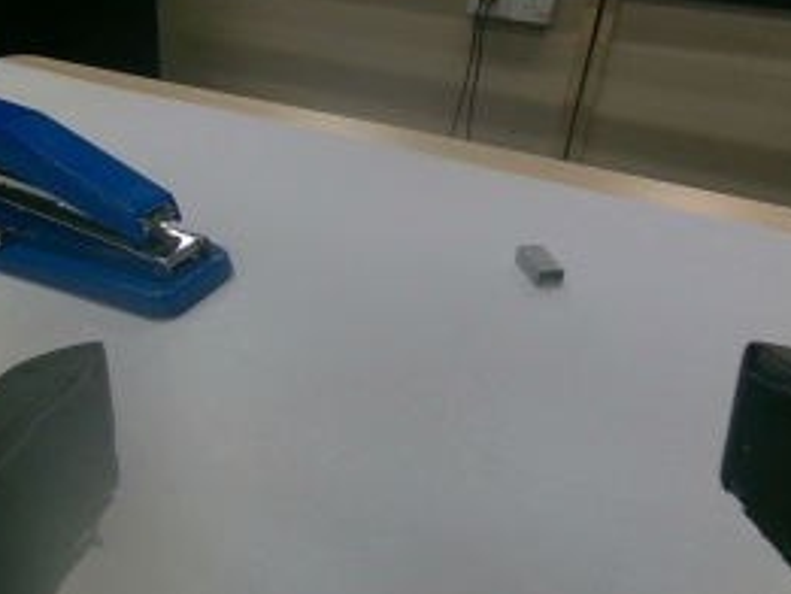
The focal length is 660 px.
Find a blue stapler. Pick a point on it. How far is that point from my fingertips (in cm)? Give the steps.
Where the fingertips would meet: at (408, 361), depth ≈ 11.2 cm
Blue stapler: at (62, 219), depth ≈ 27.0 cm
Ahead = object depth - fingertip depth = 27.0 - 11.2 = 15.8 cm
Right of the fingertips ≈ -13.0 cm
Down from the fingertips ≈ -4.9 cm
Straight-line distance = √(ahead² + right² + down²) = √(15.8² + (-13.0)² + (-4.9)²) = 21.0 cm
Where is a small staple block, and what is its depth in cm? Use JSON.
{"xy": [537, 265], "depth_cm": 29.4}
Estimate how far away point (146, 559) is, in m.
0.17
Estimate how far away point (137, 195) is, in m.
0.26
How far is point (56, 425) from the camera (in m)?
0.08
